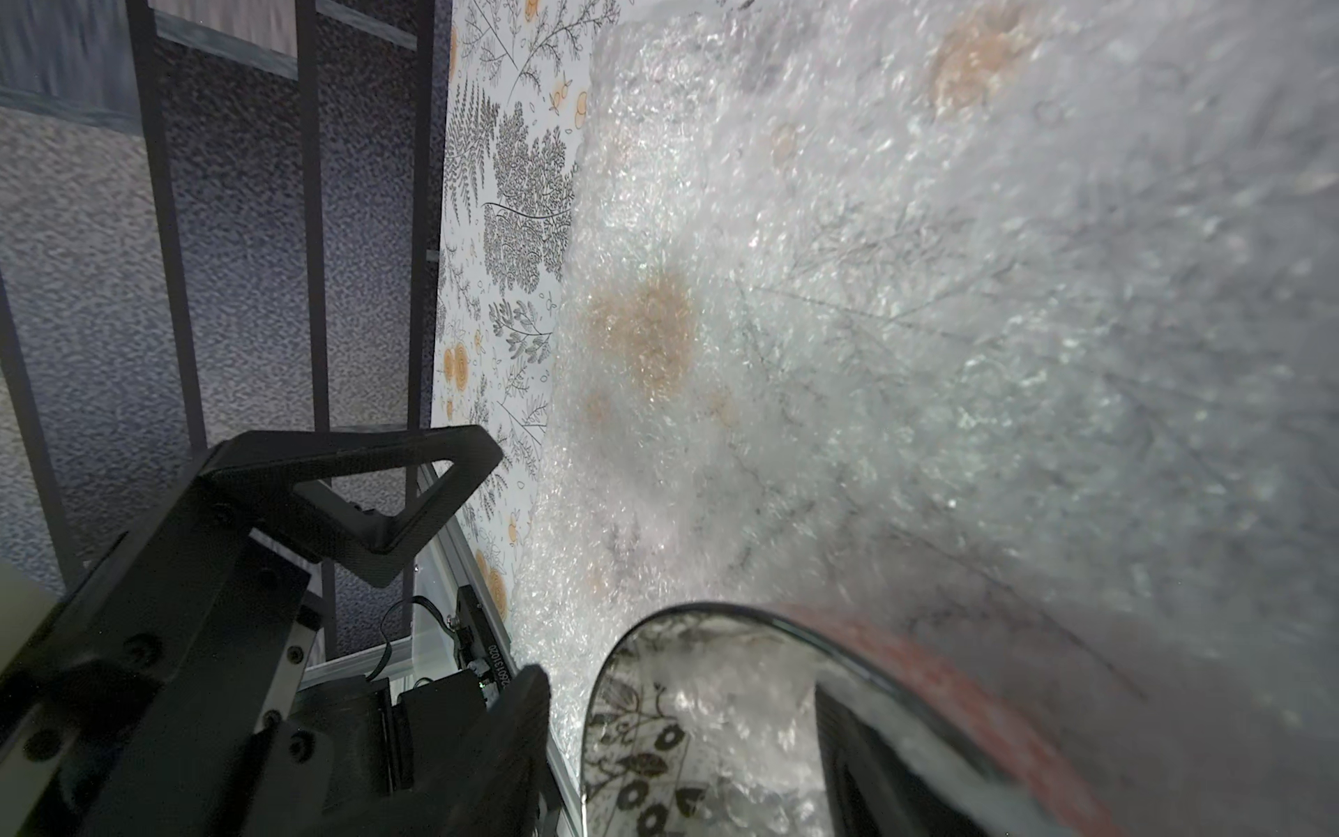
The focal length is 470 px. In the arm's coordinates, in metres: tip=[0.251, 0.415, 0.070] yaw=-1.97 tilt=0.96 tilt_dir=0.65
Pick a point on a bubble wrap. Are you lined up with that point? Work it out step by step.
Bubble wrap: pixel (946, 347)
Spot straight below the gripper: (834, 615)
Error right in the image ~ 0.027 m
Error up in the image ~ 0.067 m
Image right, in the arm's axes = (cos(yaw), sin(yaw)) = (cos(-1.97), sin(-1.97)) = (-0.389, -0.921)
Image up, in the arm's axes = (-sin(yaw), cos(yaw)) = (0.921, -0.389)
Move = error right * image right + error up * image up = 0.027 * (-0.389, -0.921) + 0.067 * (0.921, -0.389) = (0.051, -0.051) m
New position = tip + move = (0.251, 0.415) + (0.051, -0.051) = (0.302, 0.364) m
Length of the move = sqrt(0.051**2 + (-0.051)**2) = 0.072 m
Lined up (within 0.02 m)? 0.072 >= 0.02, so no
